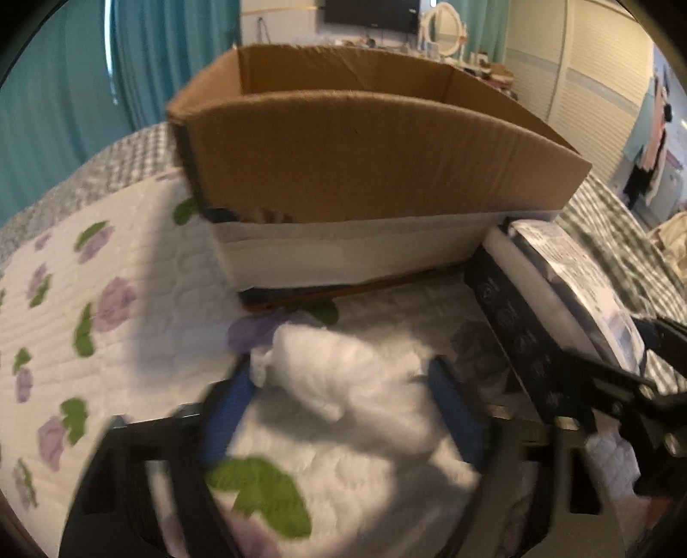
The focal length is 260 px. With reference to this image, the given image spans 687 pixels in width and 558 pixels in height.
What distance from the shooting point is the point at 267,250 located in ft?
0.315

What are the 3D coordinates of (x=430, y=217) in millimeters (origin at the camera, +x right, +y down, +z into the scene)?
(36, -29, 99)

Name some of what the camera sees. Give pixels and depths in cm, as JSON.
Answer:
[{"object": "white cotton wad", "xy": [344, 378], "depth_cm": 9.2}]

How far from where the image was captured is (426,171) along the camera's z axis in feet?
0.263

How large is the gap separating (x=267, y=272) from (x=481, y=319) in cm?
12.8

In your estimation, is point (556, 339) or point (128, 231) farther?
point (128, 231)

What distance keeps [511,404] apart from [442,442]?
5.3cm

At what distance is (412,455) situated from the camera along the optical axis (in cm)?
9.4

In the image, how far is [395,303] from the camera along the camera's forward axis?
15.2 centimetres

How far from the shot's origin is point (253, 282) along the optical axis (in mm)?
114

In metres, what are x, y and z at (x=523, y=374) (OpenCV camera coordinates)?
(0.091, 0.043, 0.104)

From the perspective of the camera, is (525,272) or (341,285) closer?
(525,272)

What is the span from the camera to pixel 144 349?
0.118 m

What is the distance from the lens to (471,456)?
63mm

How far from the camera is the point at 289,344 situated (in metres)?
0.096

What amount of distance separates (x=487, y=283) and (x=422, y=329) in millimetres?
44

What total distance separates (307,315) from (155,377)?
93mm

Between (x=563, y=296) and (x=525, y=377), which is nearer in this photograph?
(x=563, y=296)
